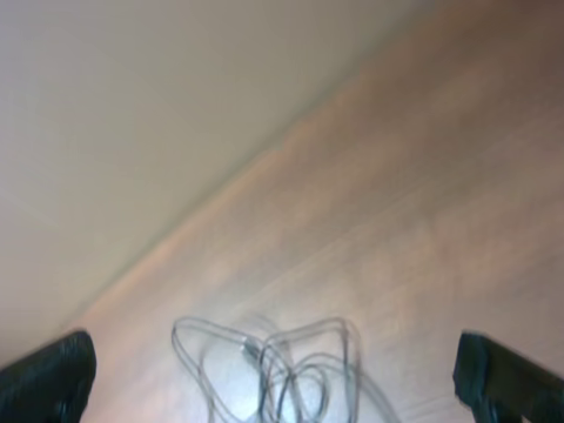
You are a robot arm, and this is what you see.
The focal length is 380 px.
**Figure out whether point <306, 284> or point <0, 201> is nearer the camera. Answer in a sentence.**
Between point <0, 201> and point <306, 284>, the one more in the foreground is point <306, 284>.

**Tell me how far into the scene point <443, 355> sits, measured from the camera. Report lengths in centimetres. A rough figure will do. Answer in a sentence.**
Looking through the camera, point <443, 355> is about 38 cm away.

**Is point <67, 143> nearer the camera than point <554, 270>, or is it the reverse? Answer in a sentence.**
Comparing point <67, 143> with point <554, 270>, the nearer to the camera is point <554, 270>.

**Quick one: point <556, 118> or point <222, 389>, which is farther out from the camera? Answer in a sentence.**
Of point <222, 389> and point <556, 118>, the more distant from the viewpoint is point <222, 389>.

